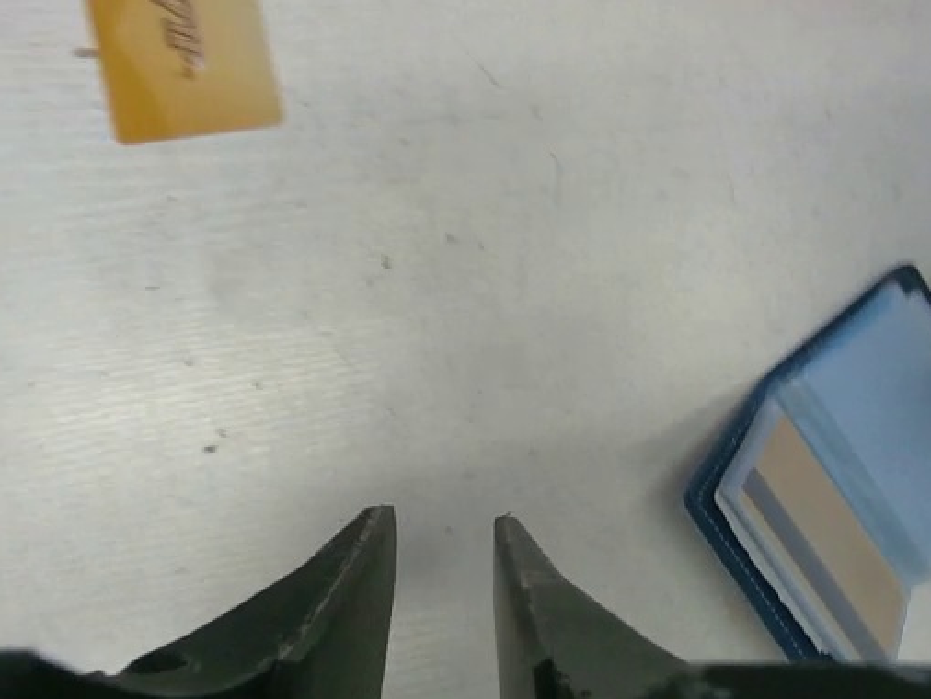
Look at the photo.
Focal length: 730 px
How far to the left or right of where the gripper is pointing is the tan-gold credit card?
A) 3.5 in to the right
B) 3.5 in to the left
B
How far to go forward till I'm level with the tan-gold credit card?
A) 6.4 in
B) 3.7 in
A
